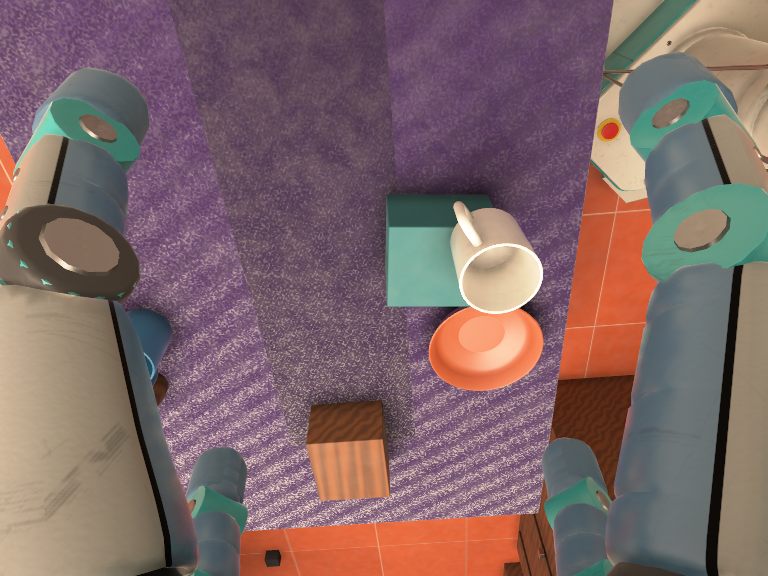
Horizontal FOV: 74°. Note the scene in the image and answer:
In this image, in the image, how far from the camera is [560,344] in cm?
85.6

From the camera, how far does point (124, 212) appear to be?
0.08m

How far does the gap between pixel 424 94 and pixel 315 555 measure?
229.9 cm

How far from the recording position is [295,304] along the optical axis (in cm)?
80.1

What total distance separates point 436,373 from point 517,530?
1.79 metres

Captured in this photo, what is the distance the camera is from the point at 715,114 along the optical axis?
7.3cm

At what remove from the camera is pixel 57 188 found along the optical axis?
0.215 feet

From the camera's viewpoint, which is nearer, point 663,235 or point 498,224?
point 663,235

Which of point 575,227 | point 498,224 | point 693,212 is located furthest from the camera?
point 575,227

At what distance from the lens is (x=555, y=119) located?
0.65 m

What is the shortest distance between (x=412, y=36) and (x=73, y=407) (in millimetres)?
626

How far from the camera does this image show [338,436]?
0.86 meters

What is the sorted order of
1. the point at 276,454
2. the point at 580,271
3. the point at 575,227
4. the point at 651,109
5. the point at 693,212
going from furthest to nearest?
the point at 580,271
the point at 276,454
the point at 575,227
the point at 651,109
the point at 693,212

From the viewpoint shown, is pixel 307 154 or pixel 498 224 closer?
pixel 498 224

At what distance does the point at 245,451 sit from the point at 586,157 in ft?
2.62

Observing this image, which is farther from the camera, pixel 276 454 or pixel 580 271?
pixel 580 271

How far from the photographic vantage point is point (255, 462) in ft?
3.33

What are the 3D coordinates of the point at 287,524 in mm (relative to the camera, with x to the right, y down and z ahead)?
(-216, 529, 1137)

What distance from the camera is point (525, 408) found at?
0.94 m

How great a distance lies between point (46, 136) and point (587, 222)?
58.57 inches

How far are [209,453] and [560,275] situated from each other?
71.1 centimetres

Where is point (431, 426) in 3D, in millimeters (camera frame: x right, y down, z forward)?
(90, 263, 964)

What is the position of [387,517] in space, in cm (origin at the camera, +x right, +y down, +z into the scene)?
(0.8, 50.9, 112.8)
